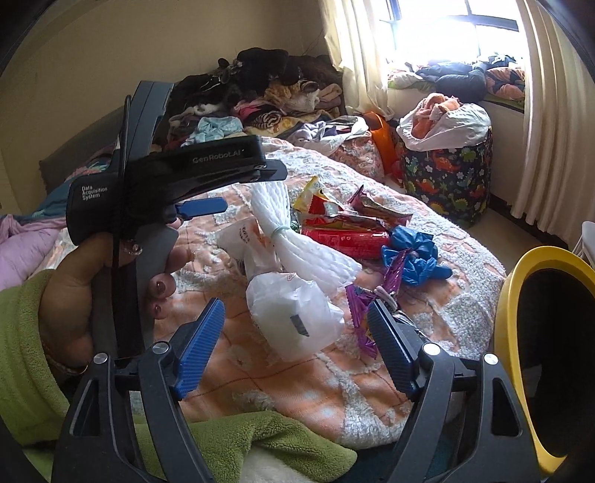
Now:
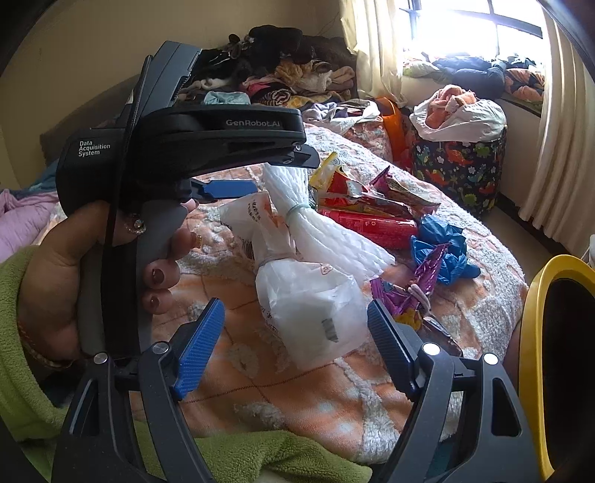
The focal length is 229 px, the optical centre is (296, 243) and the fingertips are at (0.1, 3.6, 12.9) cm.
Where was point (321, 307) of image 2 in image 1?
[287, 305]
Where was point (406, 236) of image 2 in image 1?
[378, 247]
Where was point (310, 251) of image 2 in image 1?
[291, 264]
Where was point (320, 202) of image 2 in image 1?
[303, 223]
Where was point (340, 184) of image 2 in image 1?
[319, 206]
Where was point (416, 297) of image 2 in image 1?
[381, 296]
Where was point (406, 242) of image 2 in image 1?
[378, 252]
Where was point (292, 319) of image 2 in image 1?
[267, 317]
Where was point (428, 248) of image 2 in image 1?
[398, 255]
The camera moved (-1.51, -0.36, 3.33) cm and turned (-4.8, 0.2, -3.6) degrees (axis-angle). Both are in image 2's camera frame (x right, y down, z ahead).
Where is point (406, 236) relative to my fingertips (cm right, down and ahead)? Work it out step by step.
Same point in image 1: (378, 247)
Lens distortion: too large to triangulate
Depth ≈ 18.7 cm
Right of the camera ≈ 9.8 cm
Down from the camera ≈ -0.6 cm
Offset = (right, down, depth) − fingertips = (9.8, -0.6, 18.7) − (0.1, 3.6, 12.9) = (9.7, -4.2, 5.8) cm
Between the fingers? no
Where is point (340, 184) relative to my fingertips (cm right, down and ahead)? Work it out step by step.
Same point in image 1: (319, 206)
Lens distortion: too large to triangulate
Depth ≈ 21.0 cm
Right of the camera ≈ 4.2 cm
Down from the camera ≈ -5.7 cm
Offset = (right, down, depth) − fingertips = (4.2, -5.7, 21.0) − (0.1, 3.6, 12.9) = (4.1, -9.3, 8.1) cm
Between the fingers? no
